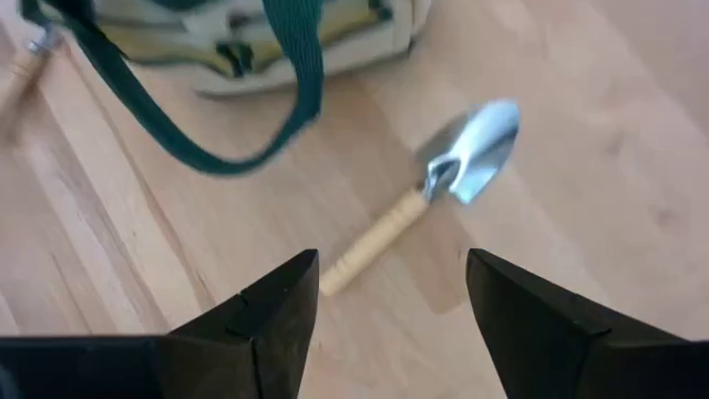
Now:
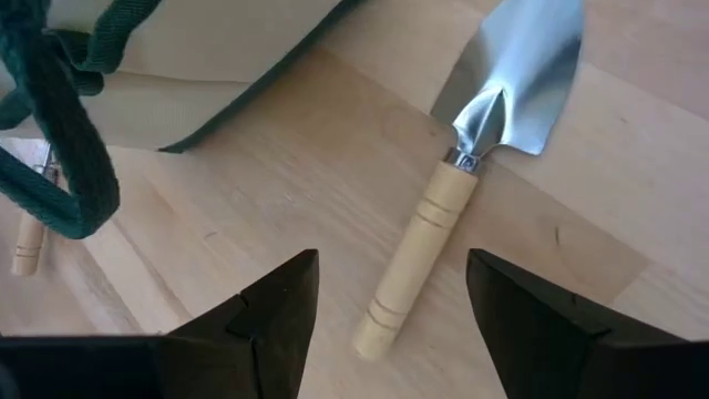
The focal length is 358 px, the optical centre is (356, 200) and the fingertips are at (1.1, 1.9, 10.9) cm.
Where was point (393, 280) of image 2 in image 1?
[357, 251]
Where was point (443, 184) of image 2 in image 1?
[409, 201]
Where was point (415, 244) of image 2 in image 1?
[381, 234]
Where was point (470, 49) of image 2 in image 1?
[452, 124]
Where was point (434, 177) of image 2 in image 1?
[405, 195]
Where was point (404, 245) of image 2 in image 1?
[372, 232]
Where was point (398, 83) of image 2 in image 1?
[400, 125]
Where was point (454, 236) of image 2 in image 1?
[402, 234]
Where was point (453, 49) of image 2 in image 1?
[440, 116]
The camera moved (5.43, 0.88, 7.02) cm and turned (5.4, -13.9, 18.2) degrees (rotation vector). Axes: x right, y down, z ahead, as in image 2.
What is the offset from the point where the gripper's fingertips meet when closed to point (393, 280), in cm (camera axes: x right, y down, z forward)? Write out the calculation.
Same point in image 1: (357, 251)
Lens distortion: small
Corrected for the turn = (357, 251) rotated by (-5.4, 13.9, -18.2) degrees = (468, 271)
Shift in x = 468 - 393 = 75 px
Pixels from centre = 468 - 356 = 112 px
Depth = (focal length * move right - pixels from centre * move ahead) / shift = (358 * 5.43 - 112 * 7.02) / 75 = (1943.94 - 786.24) / 75 = 1157.7 / 75 = 15.4 cm
Right of the camera = (x - centre x) * depth / focal length = (393 - 356) * 15.4 / 358 = 1.6 cm
Down from the camera = (y - centre y) * depth / focal length = (280 - 200) * 15.4 / 358 = 3.4 cm
Offset = (right, down, depth) - fingertips = (1.6, 3.4, 15.4) - (1.1, 1.9, 10.9) = (0.5, 1.5, 4.5) cm
Between the fingers? no
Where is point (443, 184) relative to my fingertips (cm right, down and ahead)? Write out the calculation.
Same point in image 1: (409, 201)
Lens distortion: small
Corrected for the turn = (409, 201) rotated by (-5.4, 13.9, -18.2) degrees = (505, 203)
Shift in x = 505 - 443 = 62 px
Pixels from centre = 505 - 356 = 149 px
Depth = (focal length * move right - pixels from centre * move ahead) / shift = (358 * 5.43 - 149 * 7.02) / 62 = (1943.94 - 1045.98) / 62 = 897.96 / 62 = 14.5 cm
Right of the camera = (x - centre x) * depth / focal length = (443 - 356) * 14.5 / 358 = 3.5 cm
Down from the camera = (y - centre y) * depth / focal length = (184 - 200) * 14.5 / 358 = -0.6 cm
Offset = (right, down, depth) - fingertips = (3.5, -0.6, 14.5) - (1.1, 1.9, 10.9) = (2.4, -2.5, 3.6) cm
Between the fingers? no
